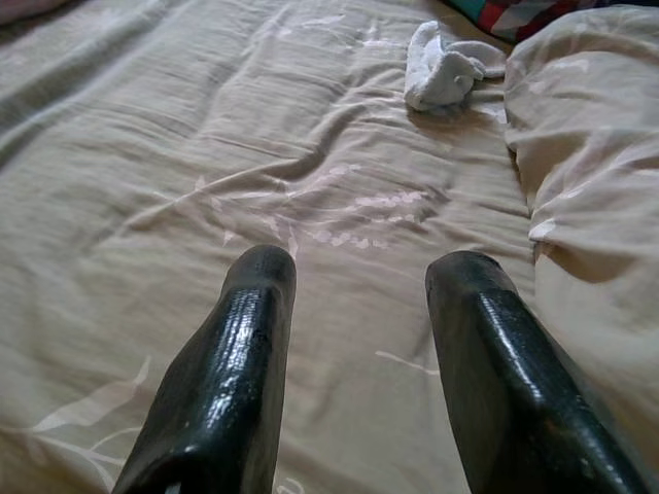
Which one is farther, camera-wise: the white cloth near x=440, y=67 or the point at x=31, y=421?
the white cloth near x=440, y=67
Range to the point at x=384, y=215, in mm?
382 mm
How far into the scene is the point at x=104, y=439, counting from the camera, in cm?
23.9 cm
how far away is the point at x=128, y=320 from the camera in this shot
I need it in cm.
28.8 cm
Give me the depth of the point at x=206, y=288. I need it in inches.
12.2 in
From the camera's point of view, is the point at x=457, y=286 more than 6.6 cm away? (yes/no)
yes
